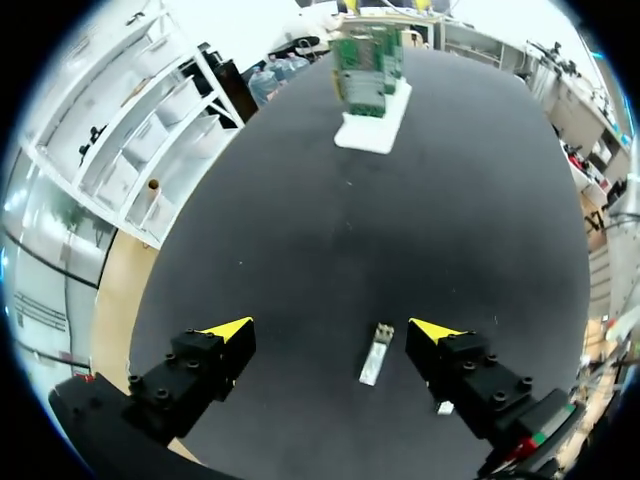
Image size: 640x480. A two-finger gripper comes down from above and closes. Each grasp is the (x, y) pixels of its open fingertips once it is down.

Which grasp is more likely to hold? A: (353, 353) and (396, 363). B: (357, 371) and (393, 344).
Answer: A

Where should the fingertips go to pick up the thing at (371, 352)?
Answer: [[357, 349], [396, 360]]

